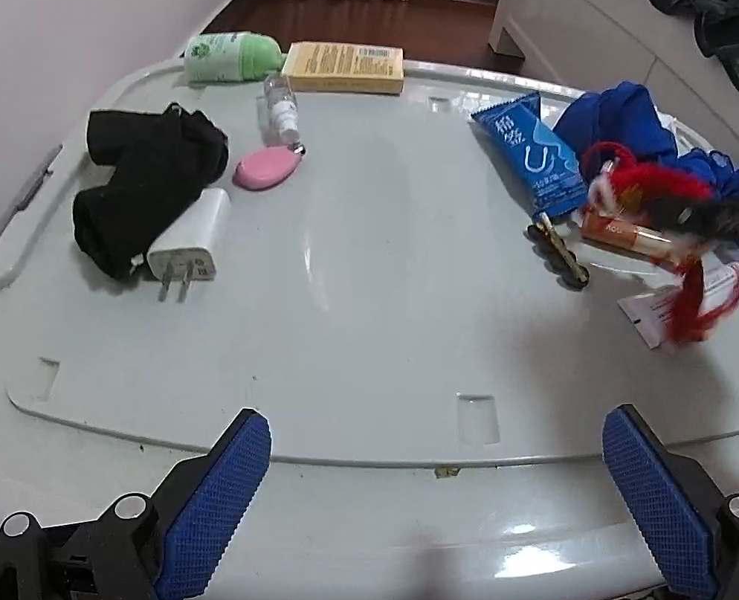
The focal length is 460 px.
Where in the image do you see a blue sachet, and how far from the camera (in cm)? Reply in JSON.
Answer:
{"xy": [529, 149], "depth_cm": 30.9}

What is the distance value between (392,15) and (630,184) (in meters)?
1.716

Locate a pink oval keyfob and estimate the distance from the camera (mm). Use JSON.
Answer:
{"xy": [265, 172], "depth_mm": 296}

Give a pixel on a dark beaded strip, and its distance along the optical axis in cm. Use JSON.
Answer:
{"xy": [559, 253], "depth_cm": 27.1}

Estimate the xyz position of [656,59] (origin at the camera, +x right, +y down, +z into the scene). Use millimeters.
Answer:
(452, -399, 562)

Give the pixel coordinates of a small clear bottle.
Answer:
(280, 106)

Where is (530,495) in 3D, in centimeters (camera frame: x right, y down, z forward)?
(6.8, 8.7, 18.0)

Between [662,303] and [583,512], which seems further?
[662,303]

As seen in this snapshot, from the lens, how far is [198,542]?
0.075 metres

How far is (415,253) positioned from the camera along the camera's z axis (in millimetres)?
268

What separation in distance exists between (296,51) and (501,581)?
43.3cm

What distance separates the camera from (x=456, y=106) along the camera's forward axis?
378 millimetres

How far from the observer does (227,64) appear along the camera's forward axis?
35.9cm

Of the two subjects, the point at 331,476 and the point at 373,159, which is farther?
the point at 373,159

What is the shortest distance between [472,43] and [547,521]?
5.443 feet

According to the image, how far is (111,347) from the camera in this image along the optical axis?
0.214 meters

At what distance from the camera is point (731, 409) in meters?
0.204

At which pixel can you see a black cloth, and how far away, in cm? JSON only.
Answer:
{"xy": [143, 183], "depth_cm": 22.7}

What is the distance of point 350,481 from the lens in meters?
0.183

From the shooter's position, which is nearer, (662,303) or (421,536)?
(421,536)

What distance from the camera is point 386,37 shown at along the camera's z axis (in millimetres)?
1419

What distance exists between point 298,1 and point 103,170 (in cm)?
176.8

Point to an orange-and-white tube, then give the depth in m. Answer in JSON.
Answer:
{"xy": [626, 239], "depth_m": 0.274}
